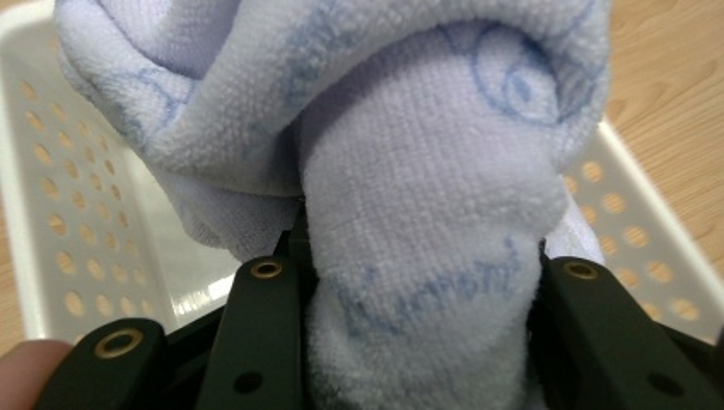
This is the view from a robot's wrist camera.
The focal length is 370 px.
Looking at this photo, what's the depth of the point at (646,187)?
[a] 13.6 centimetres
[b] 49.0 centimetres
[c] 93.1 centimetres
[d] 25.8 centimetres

[a]

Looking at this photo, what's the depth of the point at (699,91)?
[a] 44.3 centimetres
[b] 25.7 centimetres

[b]

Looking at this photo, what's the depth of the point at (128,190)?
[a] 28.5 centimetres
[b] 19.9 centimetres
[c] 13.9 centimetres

[b]

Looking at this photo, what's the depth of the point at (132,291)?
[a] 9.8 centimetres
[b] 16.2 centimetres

[b]

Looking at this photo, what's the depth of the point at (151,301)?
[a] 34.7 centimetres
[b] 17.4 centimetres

[b]

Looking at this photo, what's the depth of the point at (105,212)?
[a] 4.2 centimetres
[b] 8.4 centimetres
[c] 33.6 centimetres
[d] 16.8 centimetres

[d]

